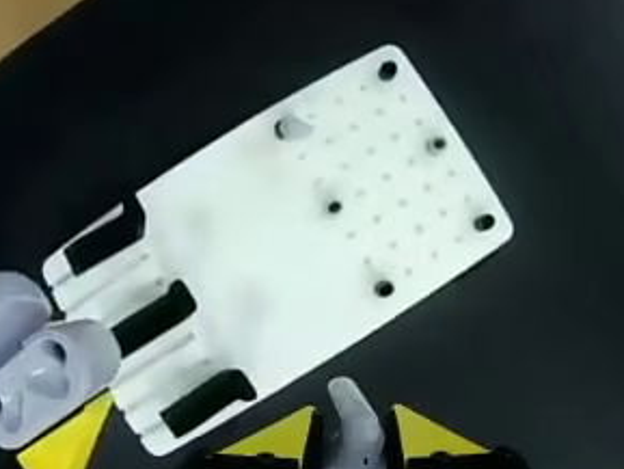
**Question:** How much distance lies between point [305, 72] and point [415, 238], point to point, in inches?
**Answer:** Approximately 5.4 in.

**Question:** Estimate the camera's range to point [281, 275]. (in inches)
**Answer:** Looks like 11.4 in.

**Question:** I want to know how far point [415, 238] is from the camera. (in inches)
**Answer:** It's 11.5 in away.

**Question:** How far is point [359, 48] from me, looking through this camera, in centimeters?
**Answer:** Around 30.6 cm.

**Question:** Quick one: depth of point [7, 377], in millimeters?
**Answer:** 103 mm, roughly.

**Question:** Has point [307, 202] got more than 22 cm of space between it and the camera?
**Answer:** Yes.

